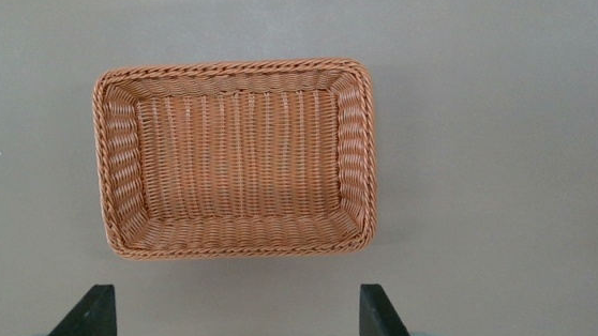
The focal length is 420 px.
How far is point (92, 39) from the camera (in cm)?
55.9
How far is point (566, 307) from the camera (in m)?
0.587
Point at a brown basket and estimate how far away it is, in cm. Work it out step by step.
Pixel: (226, 158)
Opposite edges: (99, 166), (374, 153)
Size in the image = sqrt((374 - 99)**2 + (166 - 153)**2) = 275 px
Real size ~ 34.0 cm
Depth = focal length * real size / size in the image = 420 * 34.0 / 275 = 51.9 cm
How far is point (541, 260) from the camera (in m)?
0.581
